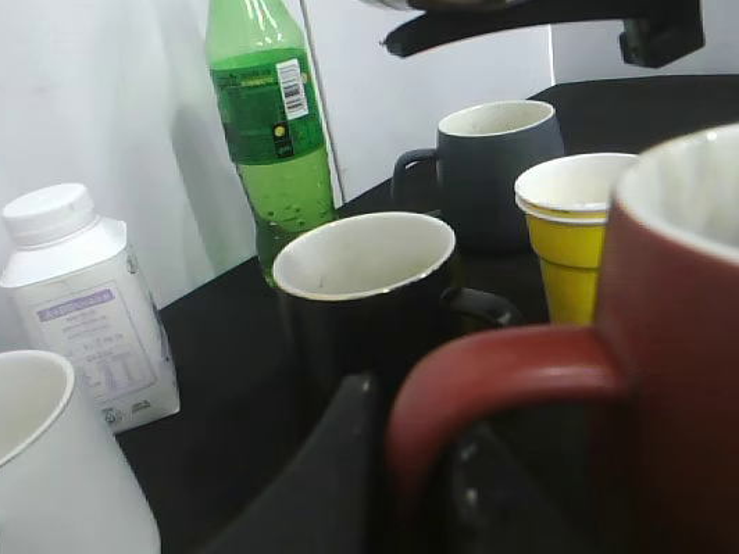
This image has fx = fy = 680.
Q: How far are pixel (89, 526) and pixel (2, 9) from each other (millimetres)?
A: 291 millimetres.
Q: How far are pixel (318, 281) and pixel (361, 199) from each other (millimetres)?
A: 280 millimetres.
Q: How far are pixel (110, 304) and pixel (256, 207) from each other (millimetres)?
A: 131 millimetres.
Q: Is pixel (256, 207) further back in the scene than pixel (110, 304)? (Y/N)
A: Y.
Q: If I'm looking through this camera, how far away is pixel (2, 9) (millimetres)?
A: 374 millimetres.
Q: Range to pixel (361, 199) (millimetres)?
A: 588 millimetres.
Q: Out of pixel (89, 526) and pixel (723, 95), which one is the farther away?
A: Pixel (723, 95).
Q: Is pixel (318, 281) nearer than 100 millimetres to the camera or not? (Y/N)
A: N.
